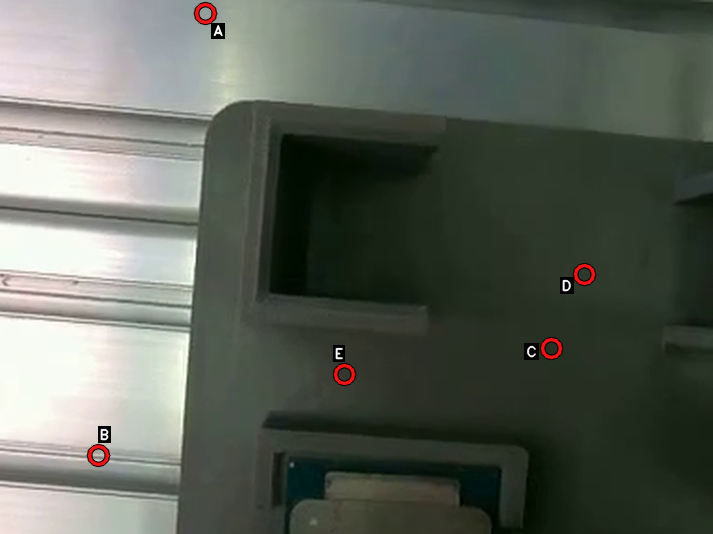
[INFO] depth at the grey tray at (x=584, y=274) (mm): 167
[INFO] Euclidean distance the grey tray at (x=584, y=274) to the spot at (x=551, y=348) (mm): 18
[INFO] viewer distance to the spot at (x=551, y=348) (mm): 166
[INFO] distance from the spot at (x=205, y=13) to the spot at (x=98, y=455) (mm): 105
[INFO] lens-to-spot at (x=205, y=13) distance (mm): 169
